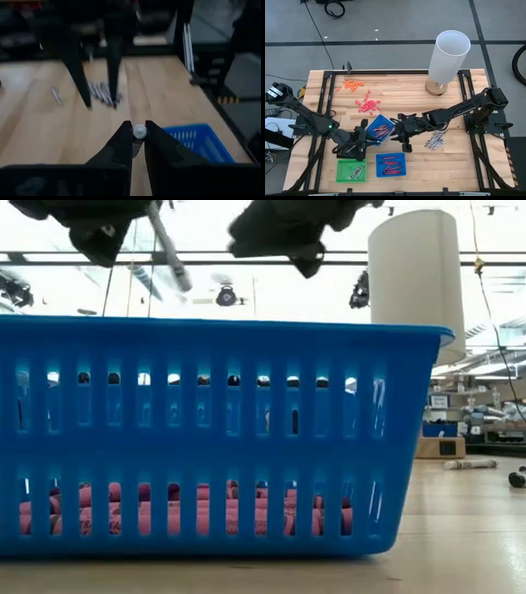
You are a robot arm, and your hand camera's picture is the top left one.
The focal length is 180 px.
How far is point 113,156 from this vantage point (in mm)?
63

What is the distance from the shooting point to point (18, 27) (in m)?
0.154

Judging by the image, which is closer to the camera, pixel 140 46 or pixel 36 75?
pixel 36 75

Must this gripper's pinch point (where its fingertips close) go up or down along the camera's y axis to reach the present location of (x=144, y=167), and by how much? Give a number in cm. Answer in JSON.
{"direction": "down", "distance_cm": 9.7}

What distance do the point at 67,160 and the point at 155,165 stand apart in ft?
0.881

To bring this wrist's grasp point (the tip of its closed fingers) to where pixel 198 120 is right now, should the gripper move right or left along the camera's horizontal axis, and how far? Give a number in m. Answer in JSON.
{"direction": "right", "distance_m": 0.142}

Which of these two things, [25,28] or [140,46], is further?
[140,46]

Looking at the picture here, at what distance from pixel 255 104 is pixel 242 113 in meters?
0.238

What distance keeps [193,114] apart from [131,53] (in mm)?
328

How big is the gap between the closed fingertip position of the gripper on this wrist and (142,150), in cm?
22.9

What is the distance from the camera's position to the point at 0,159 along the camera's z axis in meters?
0.300

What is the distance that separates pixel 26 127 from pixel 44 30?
0.289 meters

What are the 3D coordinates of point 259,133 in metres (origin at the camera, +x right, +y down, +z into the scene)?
(0.212, 0.059, 0.297)

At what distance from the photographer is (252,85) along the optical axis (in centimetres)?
196.0

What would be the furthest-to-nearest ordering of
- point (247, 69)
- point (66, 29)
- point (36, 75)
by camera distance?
point (247, 69), point (36, 75), point (66, 29)

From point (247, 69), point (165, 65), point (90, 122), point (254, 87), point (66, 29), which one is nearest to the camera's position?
point (66, 29)

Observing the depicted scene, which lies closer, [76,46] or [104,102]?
[76,46]

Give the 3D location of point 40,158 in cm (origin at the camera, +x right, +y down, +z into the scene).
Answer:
(-16.1, 10.8, 30.3)

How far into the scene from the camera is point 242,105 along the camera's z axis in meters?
1.708

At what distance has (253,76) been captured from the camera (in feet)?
6.882

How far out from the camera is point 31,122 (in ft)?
1.225

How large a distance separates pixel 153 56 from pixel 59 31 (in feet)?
1.708

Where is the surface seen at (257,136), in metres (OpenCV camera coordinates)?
(0.211, 0.063, 0.299)

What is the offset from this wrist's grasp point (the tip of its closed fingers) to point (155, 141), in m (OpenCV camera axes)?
(0.005, -0.001, -0.031)

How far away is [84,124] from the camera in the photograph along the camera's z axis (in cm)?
36.9

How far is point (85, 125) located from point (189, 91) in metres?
0.281

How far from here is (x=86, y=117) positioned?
0.389m
